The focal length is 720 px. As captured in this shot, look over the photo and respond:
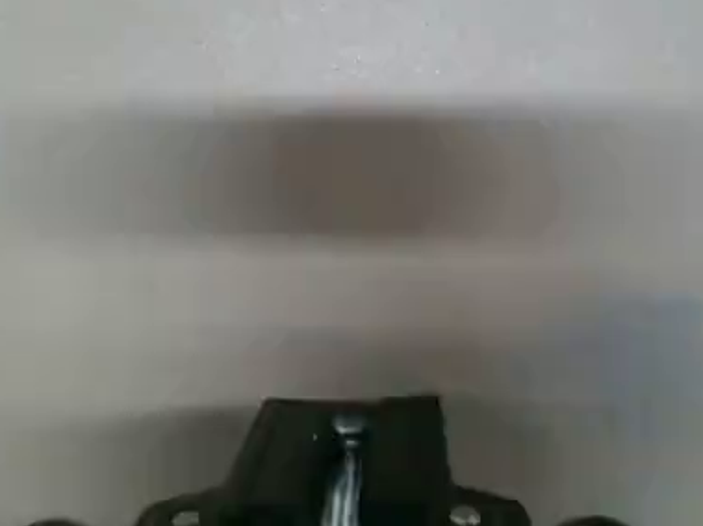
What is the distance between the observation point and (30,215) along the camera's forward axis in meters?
0.163

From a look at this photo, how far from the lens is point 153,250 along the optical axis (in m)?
0.163

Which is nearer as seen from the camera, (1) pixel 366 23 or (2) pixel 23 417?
(1) pixel 366 23

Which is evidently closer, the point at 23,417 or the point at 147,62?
the point at 147,62

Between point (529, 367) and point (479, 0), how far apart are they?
0.270ft

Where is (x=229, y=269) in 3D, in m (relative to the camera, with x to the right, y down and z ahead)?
(-0.027, 0.001, 0.163)

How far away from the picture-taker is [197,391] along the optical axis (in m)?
0.170

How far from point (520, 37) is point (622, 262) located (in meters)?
0.055

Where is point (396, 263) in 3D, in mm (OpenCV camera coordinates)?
(10, 0, 160)

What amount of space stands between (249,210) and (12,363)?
0.218 feet

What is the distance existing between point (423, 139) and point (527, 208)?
2.8cm

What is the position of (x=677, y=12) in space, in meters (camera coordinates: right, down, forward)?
(0.069, -0.053, 0.145)

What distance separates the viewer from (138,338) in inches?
6.60

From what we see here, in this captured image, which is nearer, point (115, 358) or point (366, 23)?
point (366, 23)

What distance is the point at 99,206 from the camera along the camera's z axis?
0.530ft

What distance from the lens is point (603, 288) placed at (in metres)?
0.159

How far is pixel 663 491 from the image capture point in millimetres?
168

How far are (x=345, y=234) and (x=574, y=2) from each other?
0.229ft

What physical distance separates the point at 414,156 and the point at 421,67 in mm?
19

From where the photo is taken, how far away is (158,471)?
0.174 meters

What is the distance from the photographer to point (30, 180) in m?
0.162
